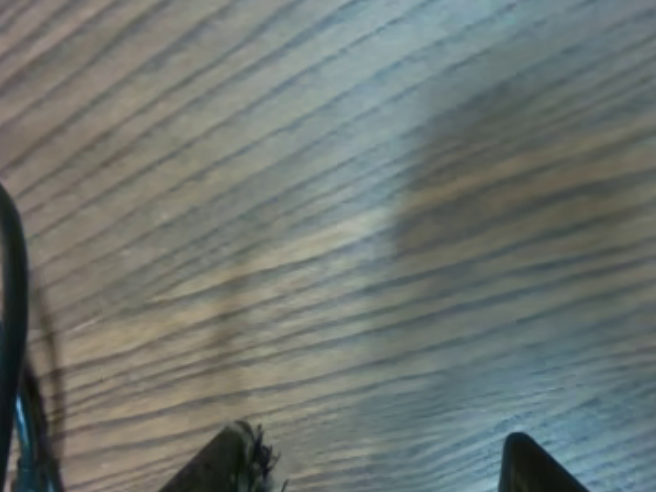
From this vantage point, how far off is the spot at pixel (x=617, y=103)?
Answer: 14.6cm
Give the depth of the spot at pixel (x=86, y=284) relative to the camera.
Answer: 20.4cm
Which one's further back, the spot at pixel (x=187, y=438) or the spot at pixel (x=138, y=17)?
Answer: the spot at pixel (x=187, y=438)
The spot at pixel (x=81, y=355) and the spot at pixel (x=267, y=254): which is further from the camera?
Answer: the spot at pixel (x=81, y=355)
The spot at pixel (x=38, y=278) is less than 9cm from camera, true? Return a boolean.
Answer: false
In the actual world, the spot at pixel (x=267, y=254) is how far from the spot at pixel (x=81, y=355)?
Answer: 7.8cm
